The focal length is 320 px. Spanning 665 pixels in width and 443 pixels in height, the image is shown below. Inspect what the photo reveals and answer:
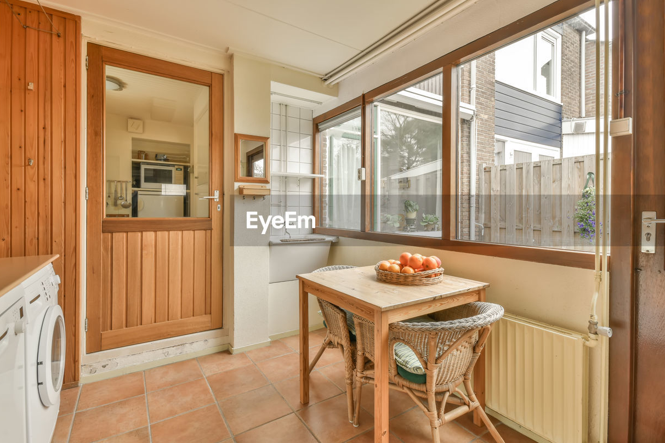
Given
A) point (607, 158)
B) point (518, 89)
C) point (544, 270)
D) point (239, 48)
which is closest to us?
point (607, 158)

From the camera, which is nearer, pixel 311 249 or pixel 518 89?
pixel 518 89

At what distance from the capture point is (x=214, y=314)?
2.90 meters

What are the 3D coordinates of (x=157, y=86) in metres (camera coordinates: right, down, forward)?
(-1.47, -1.13, 2.66)

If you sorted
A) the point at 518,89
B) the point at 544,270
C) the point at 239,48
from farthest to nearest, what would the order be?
the point at 239,48 → the point at 518,89 → the point at 544,270

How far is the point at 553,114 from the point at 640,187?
744mm

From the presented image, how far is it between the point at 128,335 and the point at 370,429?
199 cm

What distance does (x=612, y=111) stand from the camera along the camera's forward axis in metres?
1.47

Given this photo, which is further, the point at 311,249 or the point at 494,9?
the point at 311,249

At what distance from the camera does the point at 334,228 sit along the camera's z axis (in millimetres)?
3569

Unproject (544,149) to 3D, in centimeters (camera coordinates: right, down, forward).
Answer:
(135, -45, 200)

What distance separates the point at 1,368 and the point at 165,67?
240 centimetres

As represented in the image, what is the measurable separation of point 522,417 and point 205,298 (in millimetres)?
2490

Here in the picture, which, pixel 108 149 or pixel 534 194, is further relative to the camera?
pixel 108 149

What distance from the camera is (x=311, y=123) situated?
383cm

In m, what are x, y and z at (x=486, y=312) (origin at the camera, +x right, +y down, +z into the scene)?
(0.77, 0.46, 1.59)

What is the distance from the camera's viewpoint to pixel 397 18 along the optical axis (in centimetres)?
228

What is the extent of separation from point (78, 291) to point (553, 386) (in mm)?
3026

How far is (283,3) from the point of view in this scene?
83.7 inches

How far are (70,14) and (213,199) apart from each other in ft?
5.25

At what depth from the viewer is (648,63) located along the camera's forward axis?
1388 mm

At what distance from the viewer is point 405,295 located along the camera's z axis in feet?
5.19

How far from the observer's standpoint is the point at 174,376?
2.44m
